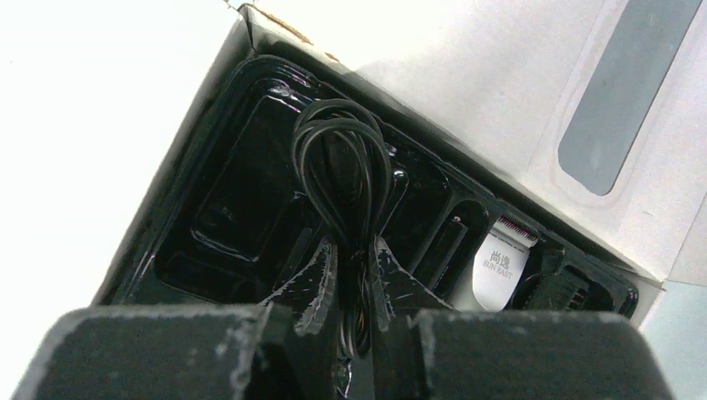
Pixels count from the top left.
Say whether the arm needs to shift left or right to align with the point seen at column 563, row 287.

Right, as far as I can tell.

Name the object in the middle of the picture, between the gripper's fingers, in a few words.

a bundled black cable

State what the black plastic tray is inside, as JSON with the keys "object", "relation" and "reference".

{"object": "black plastic tray", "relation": "in", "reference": "white box"}

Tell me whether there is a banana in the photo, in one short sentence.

No, there is no banana in the photo.

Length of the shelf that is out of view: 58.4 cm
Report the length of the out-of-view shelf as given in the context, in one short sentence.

The out-of-view shelf is 58.4 cm long.

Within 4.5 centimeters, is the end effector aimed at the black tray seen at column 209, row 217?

No.

